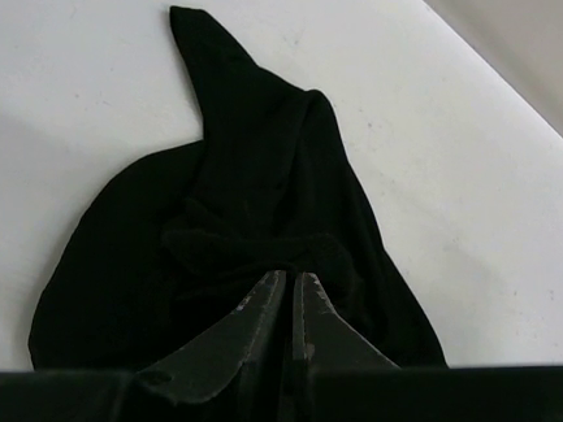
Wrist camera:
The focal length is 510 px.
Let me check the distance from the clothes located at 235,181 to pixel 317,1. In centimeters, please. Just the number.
20.4
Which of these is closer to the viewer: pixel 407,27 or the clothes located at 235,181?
clothes located at 235,181
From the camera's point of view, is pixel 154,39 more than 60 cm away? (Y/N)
N.
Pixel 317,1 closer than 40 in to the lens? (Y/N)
Y.
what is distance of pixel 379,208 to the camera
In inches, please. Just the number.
16.2
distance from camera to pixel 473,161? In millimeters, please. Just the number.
518
